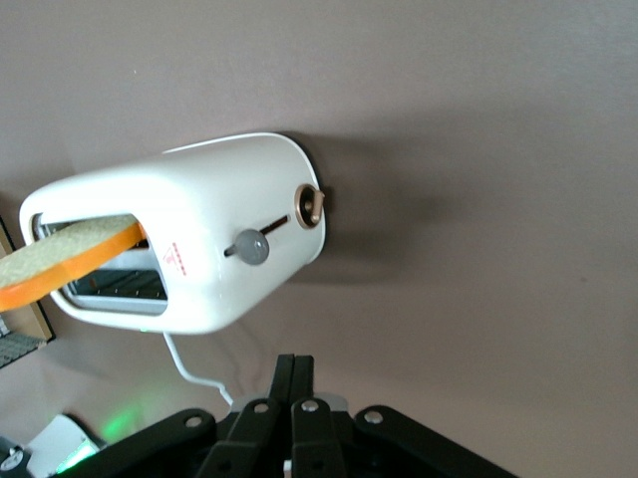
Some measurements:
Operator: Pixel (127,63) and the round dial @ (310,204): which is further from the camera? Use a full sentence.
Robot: Out of pixel (127,63) and the round dial @ (310,204), the one further from the camera is pixel (127,63).
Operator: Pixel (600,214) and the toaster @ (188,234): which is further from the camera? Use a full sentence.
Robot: Out of pixel (600,214) and the toaster @ (188,234), the one further from the camera is pixel (600,214).
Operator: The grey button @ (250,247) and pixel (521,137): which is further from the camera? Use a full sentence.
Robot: Out of the grey button @ (250,247) and pixel (521,137), the one further from the camera is pixel (521,137).
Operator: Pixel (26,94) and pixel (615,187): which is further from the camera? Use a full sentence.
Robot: Out of pixel (26,94) and pixel (615,187), the one further from the camera is pixel (26,94).
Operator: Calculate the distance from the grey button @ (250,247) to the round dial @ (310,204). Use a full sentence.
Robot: A straight line from the grey button @ (250,247) to the round dial @ (310,204) would be 10.4 cm long.
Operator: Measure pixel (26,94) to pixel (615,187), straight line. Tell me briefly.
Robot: The 3D distance between pixel (26,94) and pixel (615,187) comes to 67.1 cm.
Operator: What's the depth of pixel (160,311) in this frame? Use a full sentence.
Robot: Seen from the camera, pixel (160,311) lies at a depth of 28.9 cm.
